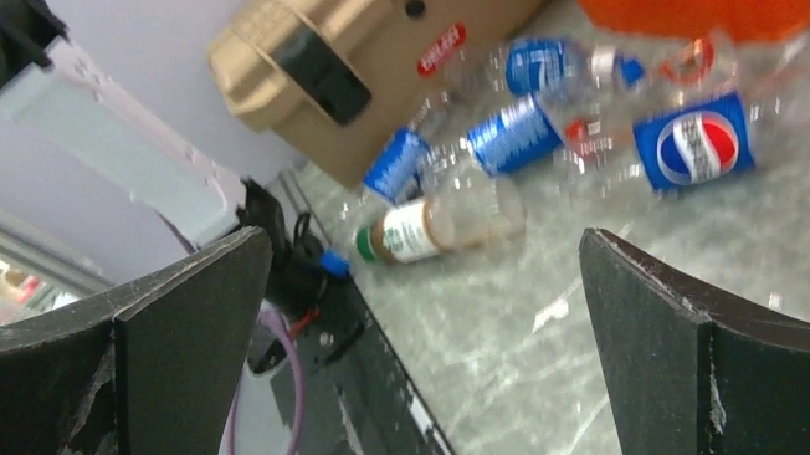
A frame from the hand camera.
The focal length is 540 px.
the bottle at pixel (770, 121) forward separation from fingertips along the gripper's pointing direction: 0.183 m
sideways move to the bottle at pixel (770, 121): right 0.229 m
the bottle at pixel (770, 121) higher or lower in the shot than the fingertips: higher
